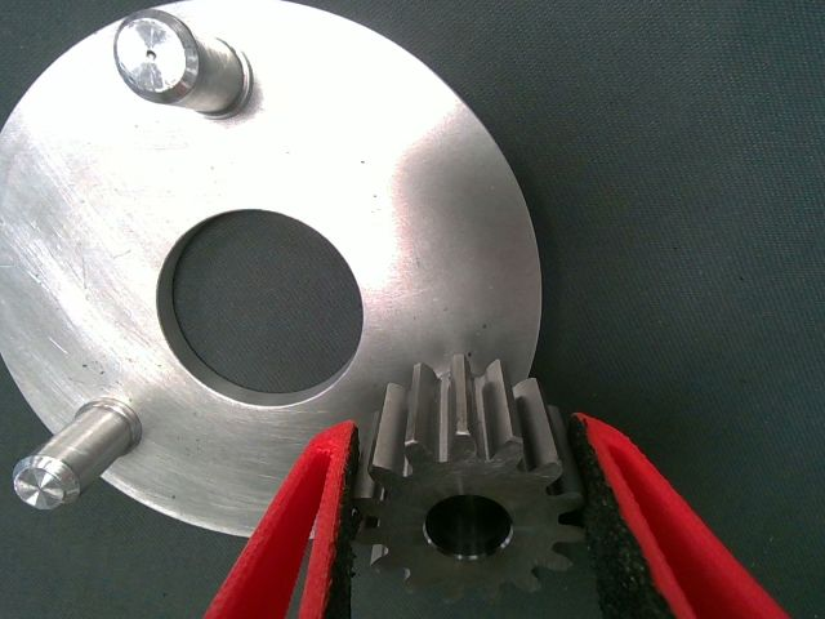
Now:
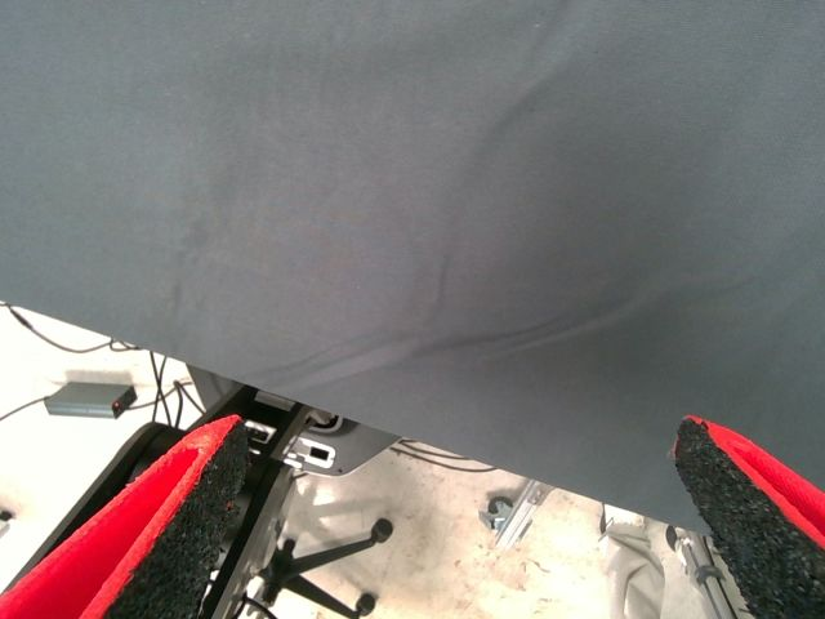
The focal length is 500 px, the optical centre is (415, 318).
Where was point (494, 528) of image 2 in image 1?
out of view
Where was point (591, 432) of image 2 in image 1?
out of view
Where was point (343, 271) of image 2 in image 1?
out of view
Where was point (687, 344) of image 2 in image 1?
out of view
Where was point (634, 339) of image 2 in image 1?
out of view
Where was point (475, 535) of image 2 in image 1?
out of view
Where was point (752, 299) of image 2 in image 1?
out of view
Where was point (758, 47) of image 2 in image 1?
out of view
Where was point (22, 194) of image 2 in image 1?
out of view
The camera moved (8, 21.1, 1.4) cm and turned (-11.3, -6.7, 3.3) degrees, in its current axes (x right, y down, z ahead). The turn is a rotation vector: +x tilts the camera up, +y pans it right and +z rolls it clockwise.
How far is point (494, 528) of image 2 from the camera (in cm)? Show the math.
Match in image 1: out of view, so can't triangulate
Depth ≈ 144.3 cm
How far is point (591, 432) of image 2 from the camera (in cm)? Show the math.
Match in image 1: out of view, so can't triangulate
Depth ≈ 24.4 cm
